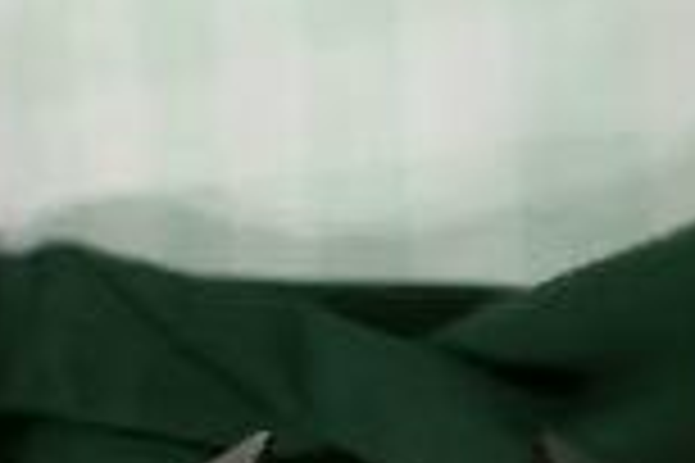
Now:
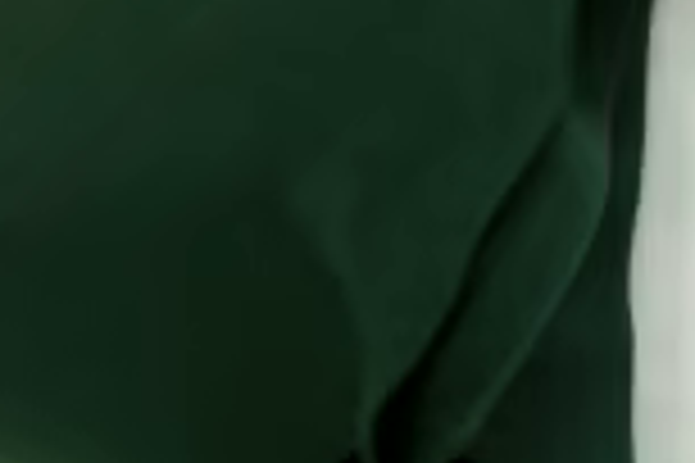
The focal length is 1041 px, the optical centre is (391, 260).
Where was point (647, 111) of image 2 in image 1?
out of view
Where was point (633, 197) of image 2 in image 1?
out of view
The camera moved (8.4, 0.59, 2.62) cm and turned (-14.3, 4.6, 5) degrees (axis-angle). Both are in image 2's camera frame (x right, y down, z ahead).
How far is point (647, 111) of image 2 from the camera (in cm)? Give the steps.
Match in image 1: out of view, so can't triangulate
Estimated depth ~ 21.8 cm
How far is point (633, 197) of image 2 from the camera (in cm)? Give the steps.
Match in image 1: out of view, so can't triangulate
Estimated depth ~ 22.3 cm
